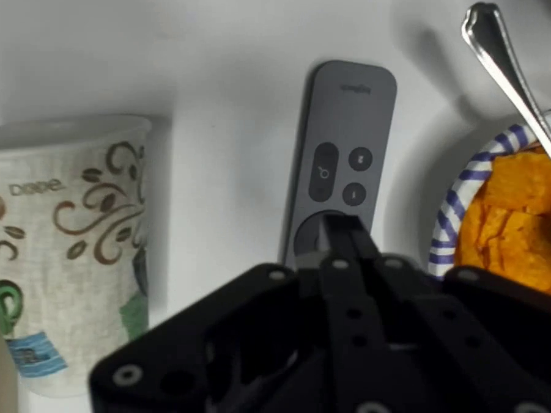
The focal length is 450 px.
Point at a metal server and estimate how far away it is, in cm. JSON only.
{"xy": [521, 89], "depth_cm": 21.1}
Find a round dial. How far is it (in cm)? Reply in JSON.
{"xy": [304, 235], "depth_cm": 24.8}
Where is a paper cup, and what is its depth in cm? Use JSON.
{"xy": [66, 235], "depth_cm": 17.0}
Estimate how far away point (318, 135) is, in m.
0.24
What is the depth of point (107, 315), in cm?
19.1
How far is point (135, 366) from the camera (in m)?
0.09
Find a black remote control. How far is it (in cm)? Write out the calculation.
Position in the image: (353, 113)
Edge pixels: (293, 159), (381, 175)
Size in the image = √((381 − 293)² + (175 − 159)²) = 89 px
Physical size ≈ 4.9 cm
Distance = focal length × physical size / size in the image = 450 × 4.9 / 89 = 24.8 cm
